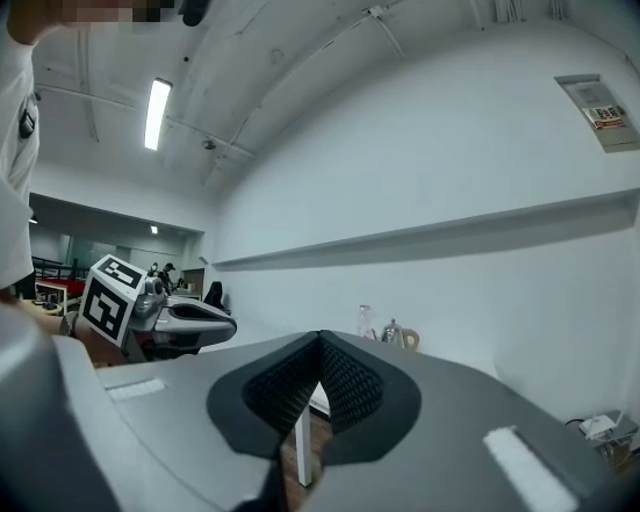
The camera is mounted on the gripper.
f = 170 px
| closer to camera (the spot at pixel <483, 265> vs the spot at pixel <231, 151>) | The spot at pixel <483, 265>. |
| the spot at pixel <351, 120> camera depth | 1.26 metres. |
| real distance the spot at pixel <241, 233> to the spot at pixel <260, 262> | 0.60 metres. |
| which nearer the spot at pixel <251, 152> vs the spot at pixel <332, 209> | The spot at pixel <332, 209>. |
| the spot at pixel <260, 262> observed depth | 2.13 metres. |
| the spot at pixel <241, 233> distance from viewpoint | 2.36 metres. |
